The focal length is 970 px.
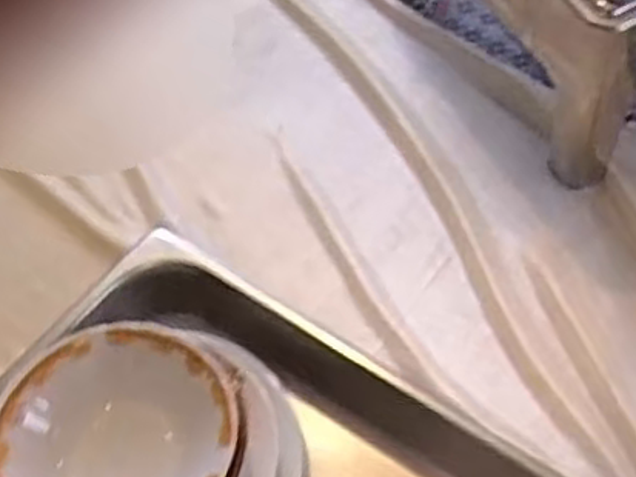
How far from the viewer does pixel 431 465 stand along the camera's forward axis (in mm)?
768

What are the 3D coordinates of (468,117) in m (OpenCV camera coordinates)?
(0.156, -0.124, 0.984)

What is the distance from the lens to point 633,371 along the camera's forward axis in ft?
2.68

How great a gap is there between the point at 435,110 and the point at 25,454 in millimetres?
506

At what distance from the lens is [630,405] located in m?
0.80

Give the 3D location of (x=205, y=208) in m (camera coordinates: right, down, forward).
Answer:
(-0.102, -0.028, 0.931)

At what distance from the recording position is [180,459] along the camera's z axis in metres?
0.73

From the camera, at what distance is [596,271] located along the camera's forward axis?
0.87 metres

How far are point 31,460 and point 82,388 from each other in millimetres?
59

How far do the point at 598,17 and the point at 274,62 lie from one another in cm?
37.1

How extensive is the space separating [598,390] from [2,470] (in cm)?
46.7

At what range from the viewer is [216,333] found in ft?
2.62

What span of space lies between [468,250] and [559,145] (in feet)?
0.48

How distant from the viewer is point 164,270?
81.4 cm

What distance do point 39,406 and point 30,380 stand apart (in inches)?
1.42

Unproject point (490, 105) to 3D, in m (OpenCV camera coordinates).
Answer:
(0.182, -0.139, 1.002)

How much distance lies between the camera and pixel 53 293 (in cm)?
89.7

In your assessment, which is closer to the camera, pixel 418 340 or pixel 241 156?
pixel 418 340

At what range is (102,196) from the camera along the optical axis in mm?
950
